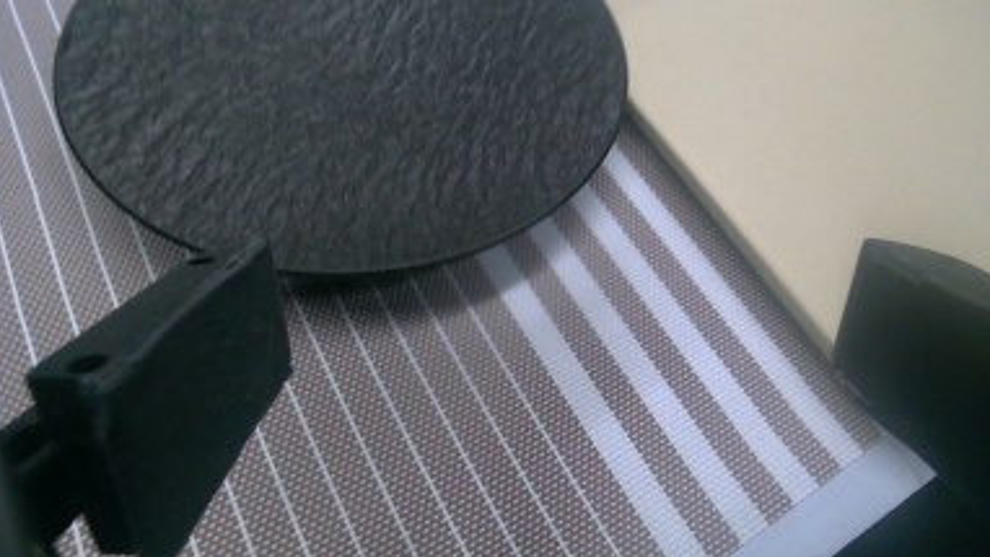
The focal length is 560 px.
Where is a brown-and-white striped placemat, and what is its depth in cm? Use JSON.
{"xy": [496, 454], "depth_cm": 17.4}
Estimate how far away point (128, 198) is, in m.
0.18
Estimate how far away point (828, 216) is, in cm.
22.9
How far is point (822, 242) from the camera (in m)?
0.22
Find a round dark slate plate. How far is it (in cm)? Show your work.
Position in the image: (338, 123)
Endpoints: (66, 138), (612, 138)
Span in the image = 612 - 66 = 546 px
Physical span: about 18.5 cm
Depth = focal length * physical span / span in the image = 560 * 18.5 / 546 = 19.0 cm
